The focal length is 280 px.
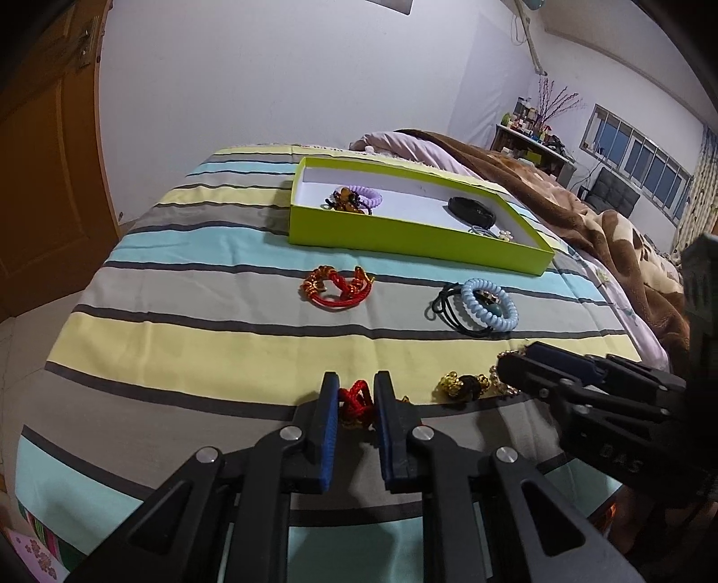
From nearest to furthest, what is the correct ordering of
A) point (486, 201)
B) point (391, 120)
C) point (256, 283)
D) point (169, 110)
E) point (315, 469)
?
point (315, 469), point (256, 283), point (486, 201), point (169, 110), point (391, 120)

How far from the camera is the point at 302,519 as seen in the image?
8.6cm

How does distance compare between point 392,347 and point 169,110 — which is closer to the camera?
point 392,347

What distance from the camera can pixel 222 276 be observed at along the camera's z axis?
0.175 m

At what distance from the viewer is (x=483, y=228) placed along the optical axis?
0.989 feet

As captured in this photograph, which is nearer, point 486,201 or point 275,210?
point 275,210

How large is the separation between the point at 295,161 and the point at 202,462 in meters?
0.408

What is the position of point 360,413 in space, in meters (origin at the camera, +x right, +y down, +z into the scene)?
(0.003, 0.045, 0.113)

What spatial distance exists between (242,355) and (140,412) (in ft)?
0.218

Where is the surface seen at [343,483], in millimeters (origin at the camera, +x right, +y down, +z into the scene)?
(-5, 75, 101)

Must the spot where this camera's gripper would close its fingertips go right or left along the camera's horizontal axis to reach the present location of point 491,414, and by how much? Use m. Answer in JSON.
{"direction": "right", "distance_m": 0.079}

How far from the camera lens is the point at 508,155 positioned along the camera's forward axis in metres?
1.867

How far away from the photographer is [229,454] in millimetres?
70

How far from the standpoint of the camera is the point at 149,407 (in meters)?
0.103

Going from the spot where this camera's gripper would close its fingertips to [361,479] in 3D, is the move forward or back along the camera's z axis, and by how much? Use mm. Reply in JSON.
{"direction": "back", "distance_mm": 27}

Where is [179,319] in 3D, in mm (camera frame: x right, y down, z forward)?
(-106, 7, 143)

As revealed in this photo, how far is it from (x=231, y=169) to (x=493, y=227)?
1.190 feet

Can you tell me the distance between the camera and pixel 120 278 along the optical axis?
0.504 feet

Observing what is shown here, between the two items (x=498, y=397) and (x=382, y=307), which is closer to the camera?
(x=498, y=397)

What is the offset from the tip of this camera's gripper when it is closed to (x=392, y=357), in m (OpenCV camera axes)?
(0.022, -0.006, 0.026)

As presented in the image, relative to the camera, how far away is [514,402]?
0.474 ft

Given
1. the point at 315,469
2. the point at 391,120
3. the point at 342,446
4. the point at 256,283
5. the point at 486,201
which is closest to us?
the point at 315,469

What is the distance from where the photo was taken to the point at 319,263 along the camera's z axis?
0.663 ft

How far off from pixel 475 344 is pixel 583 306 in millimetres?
206

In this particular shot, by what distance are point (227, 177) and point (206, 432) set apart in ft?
1.003

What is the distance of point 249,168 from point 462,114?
197.1 cm

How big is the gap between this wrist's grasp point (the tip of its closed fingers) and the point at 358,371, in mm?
15
